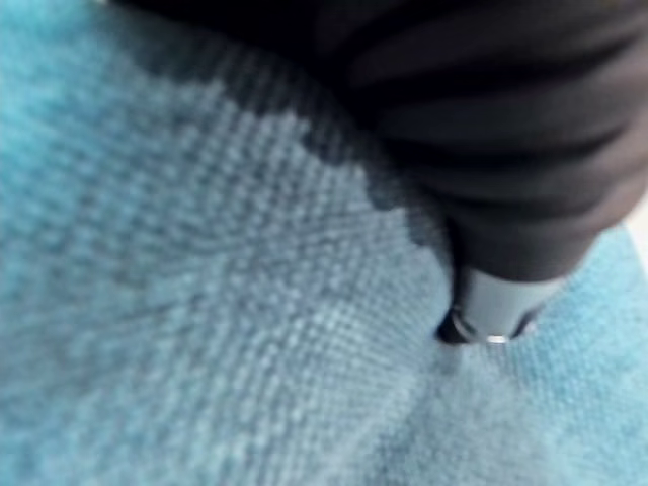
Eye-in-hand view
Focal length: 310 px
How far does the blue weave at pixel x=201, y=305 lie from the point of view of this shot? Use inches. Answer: 2.0 inches
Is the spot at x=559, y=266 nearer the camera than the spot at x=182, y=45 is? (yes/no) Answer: no
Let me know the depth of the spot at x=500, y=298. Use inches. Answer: 3.3 inches
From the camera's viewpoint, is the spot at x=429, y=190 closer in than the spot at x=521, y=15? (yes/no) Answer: no
